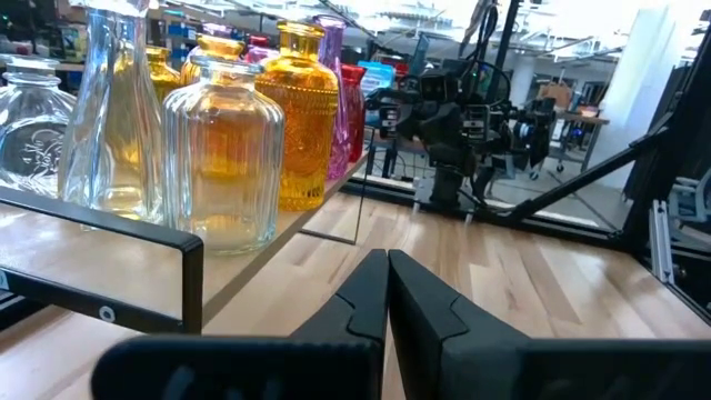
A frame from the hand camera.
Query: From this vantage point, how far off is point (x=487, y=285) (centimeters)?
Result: 49.6 centimeters
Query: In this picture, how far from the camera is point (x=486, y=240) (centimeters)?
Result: 65.1 centimeters
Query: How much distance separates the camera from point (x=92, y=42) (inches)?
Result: 7.3 inches
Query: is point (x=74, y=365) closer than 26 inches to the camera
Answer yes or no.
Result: Yes
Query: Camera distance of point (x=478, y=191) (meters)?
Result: 0.751 meters
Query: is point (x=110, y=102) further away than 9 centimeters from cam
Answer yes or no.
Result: Yes
